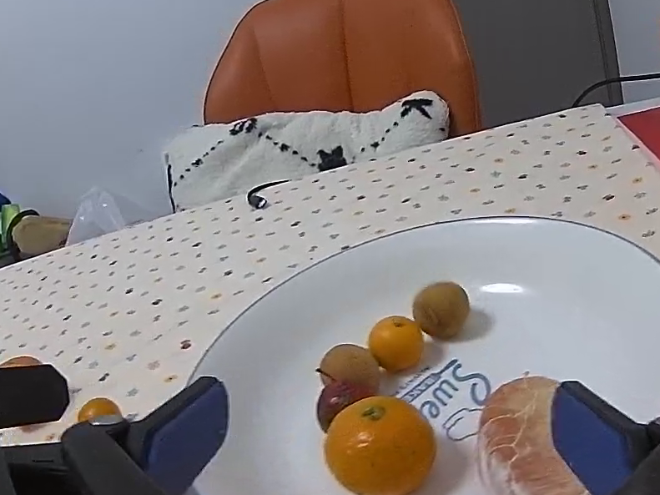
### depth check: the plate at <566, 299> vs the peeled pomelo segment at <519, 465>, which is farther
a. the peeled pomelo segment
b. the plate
b. the plate

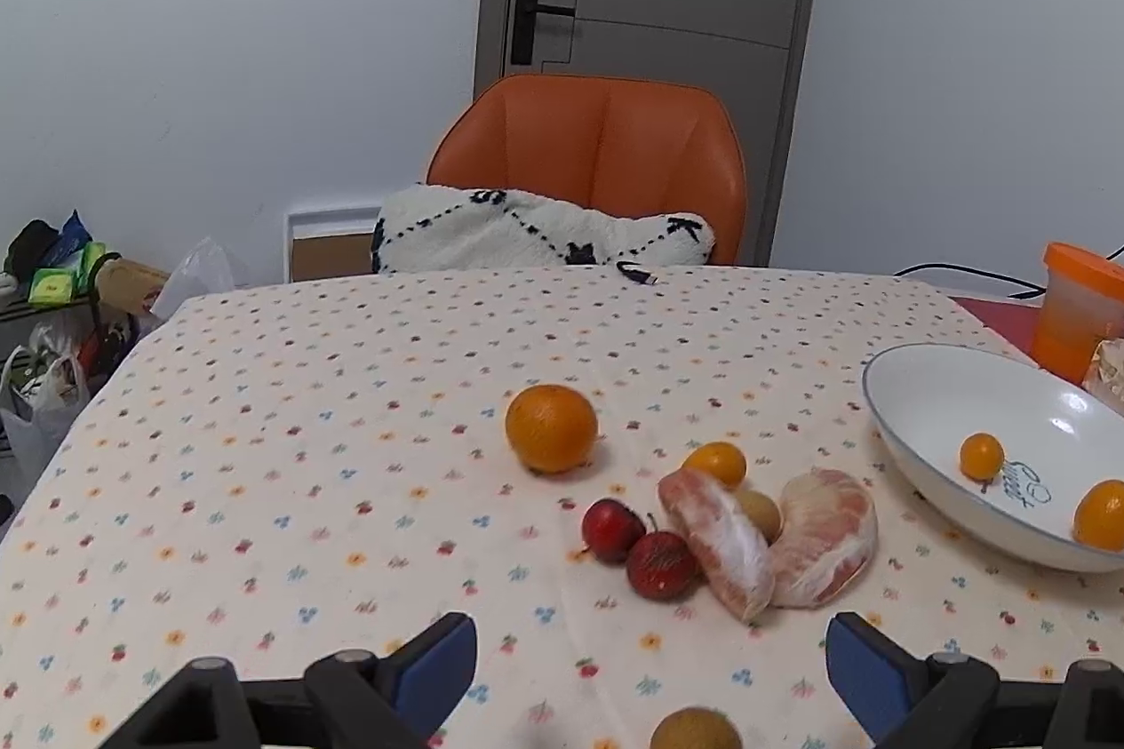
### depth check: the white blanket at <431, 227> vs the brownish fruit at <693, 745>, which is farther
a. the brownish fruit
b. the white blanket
b. the white blanket

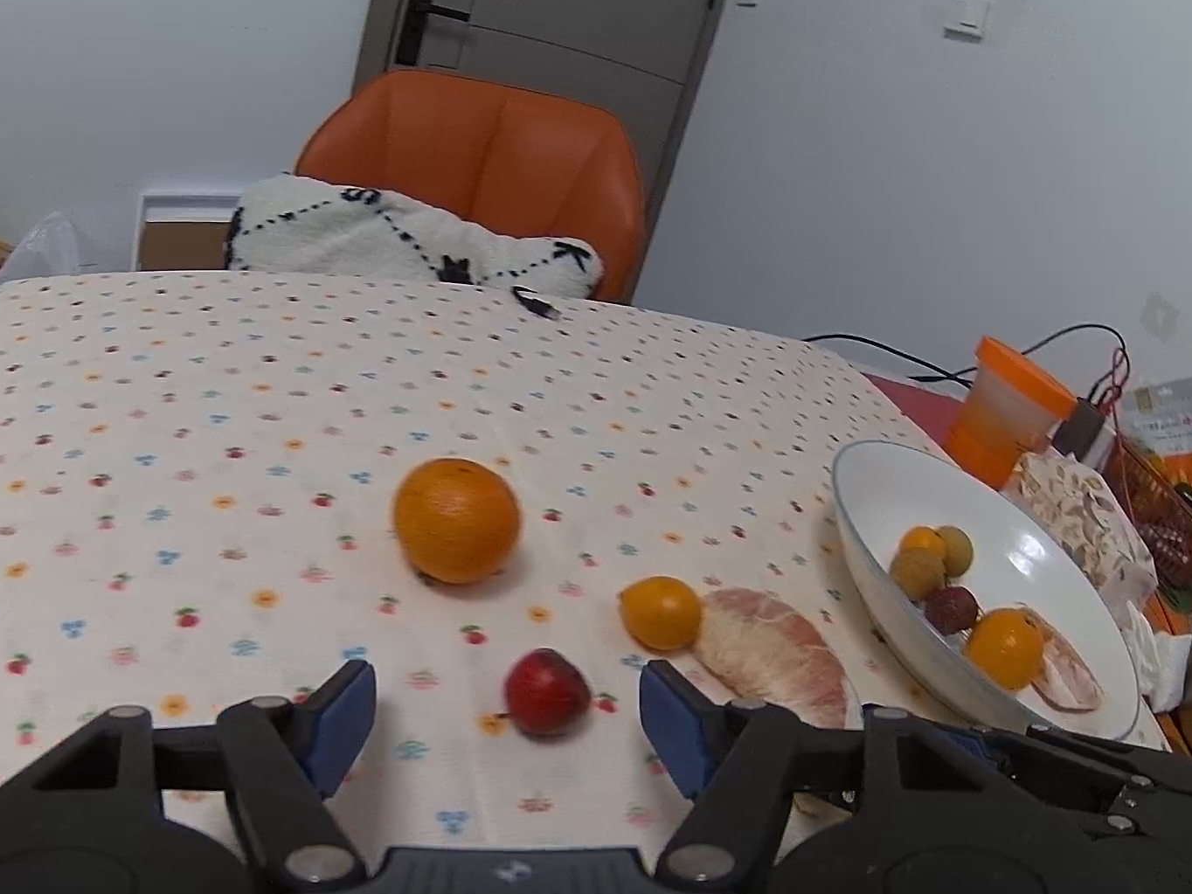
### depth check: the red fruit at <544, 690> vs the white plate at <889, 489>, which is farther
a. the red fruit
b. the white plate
b. the white plate

